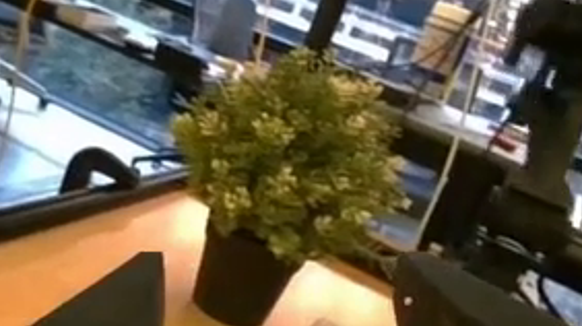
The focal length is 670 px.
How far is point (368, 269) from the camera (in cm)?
77.8
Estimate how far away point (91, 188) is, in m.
0.681
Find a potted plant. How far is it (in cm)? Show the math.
Pixel: (294, 174)
Endpoints: (198, 197), (395, 173)
Size in the image = sqrt((395 - 198)^2 + (197 - 173)^2) = 198 px
Physical size ≈ 14.2 cm
Depth = focal length * physical size / size in the image = 670 * 14.2 / 198 = 48.1 cm
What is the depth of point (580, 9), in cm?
54.1
